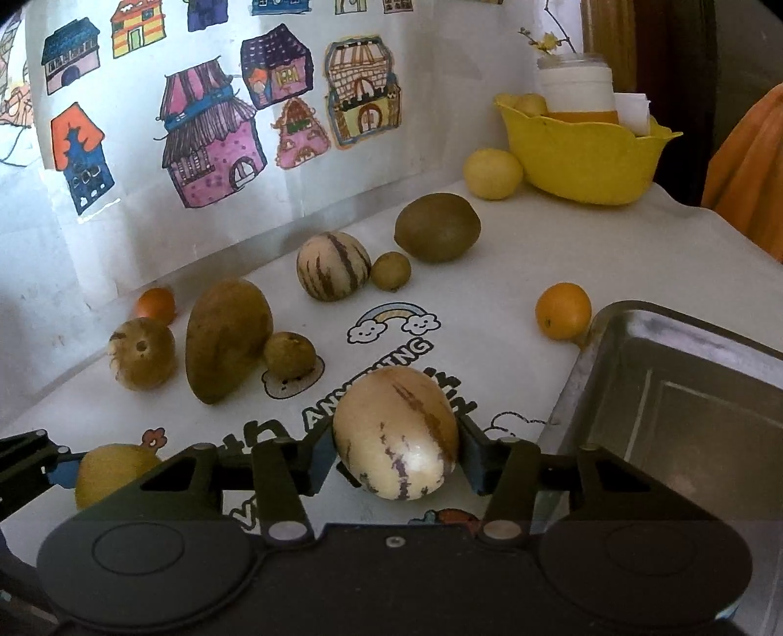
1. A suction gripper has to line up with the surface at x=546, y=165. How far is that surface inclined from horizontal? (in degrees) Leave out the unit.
75
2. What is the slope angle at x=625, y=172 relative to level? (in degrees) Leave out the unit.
77
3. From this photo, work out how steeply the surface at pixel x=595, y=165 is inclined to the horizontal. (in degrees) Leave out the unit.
74
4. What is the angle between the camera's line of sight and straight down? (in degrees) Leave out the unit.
50
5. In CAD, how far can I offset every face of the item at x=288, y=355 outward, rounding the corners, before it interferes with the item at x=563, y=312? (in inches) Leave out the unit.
5
